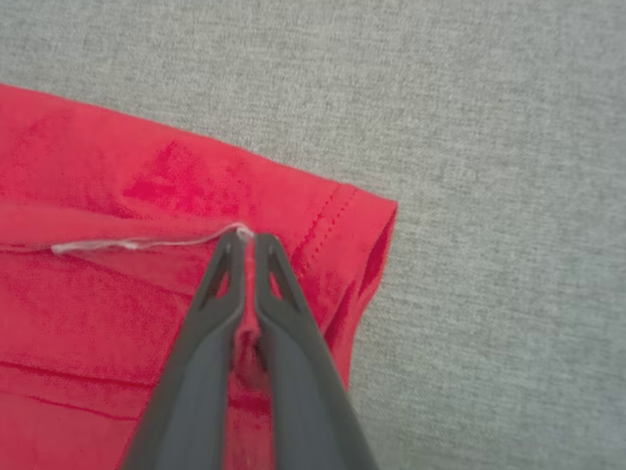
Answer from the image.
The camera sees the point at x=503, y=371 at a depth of 13.9 centimetres.
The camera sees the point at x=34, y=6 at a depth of 15.1 centimetres.
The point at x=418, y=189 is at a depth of 14.4 centimetres.
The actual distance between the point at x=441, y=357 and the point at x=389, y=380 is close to 1.7 centimetres.
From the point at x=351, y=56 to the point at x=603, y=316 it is 11.2 centimetres.
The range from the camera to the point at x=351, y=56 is 15.0 centimetres.
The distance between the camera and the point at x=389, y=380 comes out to 13.9 centimetres.
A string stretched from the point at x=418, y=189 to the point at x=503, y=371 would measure 5.9 centimetres.
